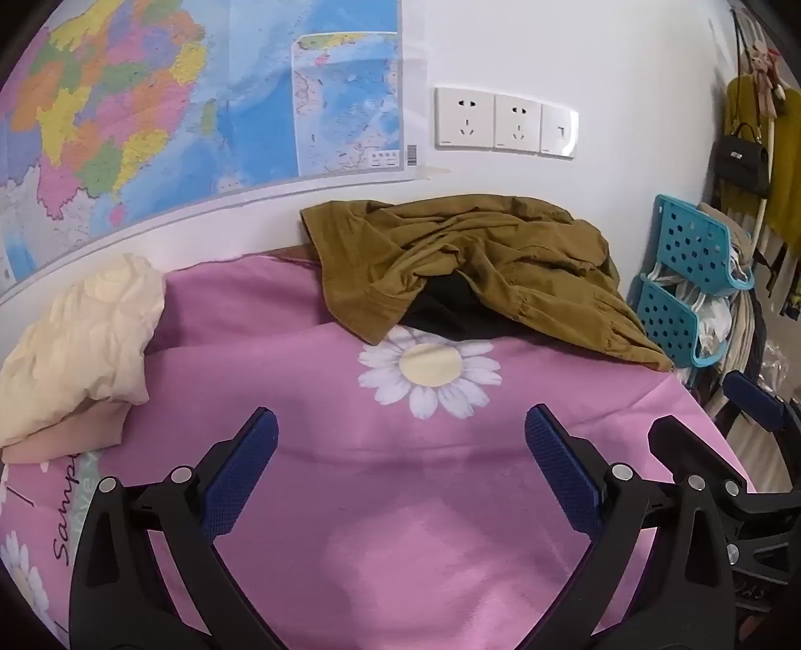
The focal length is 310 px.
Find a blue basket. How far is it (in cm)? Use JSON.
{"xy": [663, 317], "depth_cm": 54.7}
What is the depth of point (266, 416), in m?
0.097
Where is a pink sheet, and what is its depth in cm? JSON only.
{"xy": [385, 529], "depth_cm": 17.7}
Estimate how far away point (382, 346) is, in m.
0.322
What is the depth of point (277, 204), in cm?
37.0
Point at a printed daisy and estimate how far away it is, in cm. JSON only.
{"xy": [429, 369], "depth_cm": 29.6}
